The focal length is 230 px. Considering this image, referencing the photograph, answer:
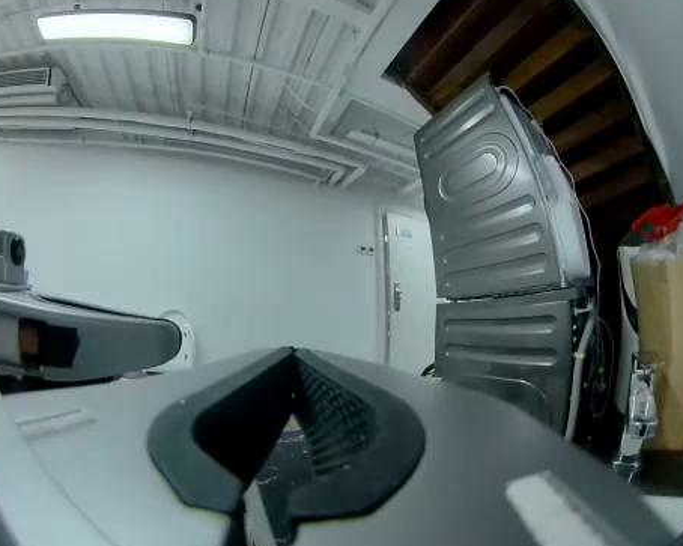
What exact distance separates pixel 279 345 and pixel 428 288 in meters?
1.940

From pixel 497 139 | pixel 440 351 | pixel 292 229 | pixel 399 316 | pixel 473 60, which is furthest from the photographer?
pixel 399 316

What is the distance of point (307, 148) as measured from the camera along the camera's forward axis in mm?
1813

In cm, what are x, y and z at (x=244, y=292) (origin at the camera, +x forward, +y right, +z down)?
(186.5, -83.7, 18.9)

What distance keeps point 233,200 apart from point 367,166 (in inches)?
54.22

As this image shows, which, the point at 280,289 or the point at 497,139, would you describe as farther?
the point at 280,289

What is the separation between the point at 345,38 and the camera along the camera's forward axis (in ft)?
3.508

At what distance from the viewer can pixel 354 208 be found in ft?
8.358

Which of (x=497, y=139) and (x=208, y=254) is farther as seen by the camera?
(x=208, y=254)

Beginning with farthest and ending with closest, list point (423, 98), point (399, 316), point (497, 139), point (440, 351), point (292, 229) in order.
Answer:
point (399, 316) > point (292, 229) > point (423, 98) > point (440, 351) > point (497, 139)

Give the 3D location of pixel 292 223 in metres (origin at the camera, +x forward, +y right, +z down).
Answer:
(2.159, -0.478, -0.490)

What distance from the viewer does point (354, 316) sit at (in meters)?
2.388

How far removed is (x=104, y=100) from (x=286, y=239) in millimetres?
2355

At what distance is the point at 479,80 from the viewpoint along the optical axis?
665 millimetres

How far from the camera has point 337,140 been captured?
5.787 feet

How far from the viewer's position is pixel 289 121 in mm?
1815

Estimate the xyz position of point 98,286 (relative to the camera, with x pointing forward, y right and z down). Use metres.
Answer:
(1.238, -1.975, 0.206)

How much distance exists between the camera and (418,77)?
4.048 ft

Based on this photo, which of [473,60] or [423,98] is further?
[423,98]

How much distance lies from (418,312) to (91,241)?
3.503 m

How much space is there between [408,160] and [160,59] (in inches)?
96.86

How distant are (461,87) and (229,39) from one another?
1638 millimetres

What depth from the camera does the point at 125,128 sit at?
1.122 m
